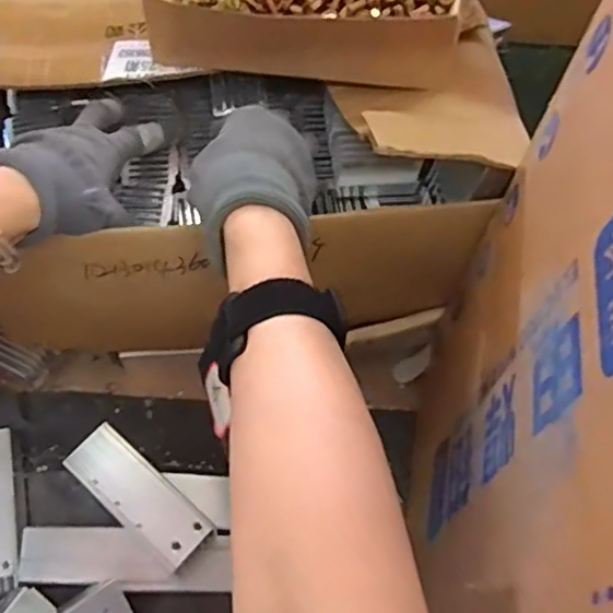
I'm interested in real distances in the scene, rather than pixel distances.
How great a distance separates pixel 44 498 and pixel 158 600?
124mm

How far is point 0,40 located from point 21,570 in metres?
0.379

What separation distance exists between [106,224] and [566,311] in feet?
0.858

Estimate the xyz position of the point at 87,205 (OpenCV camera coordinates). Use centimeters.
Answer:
(-13.0, -6.0, 38.3)

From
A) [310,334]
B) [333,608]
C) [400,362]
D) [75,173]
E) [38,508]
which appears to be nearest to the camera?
[333,608]

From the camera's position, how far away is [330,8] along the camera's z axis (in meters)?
0.415

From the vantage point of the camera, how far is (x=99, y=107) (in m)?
0.443

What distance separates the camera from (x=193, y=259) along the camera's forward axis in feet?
1.390

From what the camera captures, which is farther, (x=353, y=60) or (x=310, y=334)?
(x=353, y=60)

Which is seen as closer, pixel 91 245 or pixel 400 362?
pixel 91 245

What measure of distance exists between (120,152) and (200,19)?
99mm

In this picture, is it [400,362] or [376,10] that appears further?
[400,362]

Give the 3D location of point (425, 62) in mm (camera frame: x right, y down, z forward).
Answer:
(71, -150, 430)

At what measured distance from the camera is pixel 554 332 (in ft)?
0.884

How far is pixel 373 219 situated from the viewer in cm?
42.9

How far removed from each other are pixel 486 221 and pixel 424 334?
13.2 centimetres

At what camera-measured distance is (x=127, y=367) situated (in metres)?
0.530

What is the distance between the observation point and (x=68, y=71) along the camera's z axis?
18.24 inches

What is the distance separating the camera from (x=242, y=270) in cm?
32.2

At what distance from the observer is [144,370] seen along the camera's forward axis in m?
0.531

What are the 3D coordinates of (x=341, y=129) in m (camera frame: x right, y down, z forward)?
(0.022, -0.121, 0.467)

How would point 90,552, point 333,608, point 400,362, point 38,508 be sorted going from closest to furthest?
point 333,608, point 90,552, point 38,508, point 400,362

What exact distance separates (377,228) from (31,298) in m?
0.232
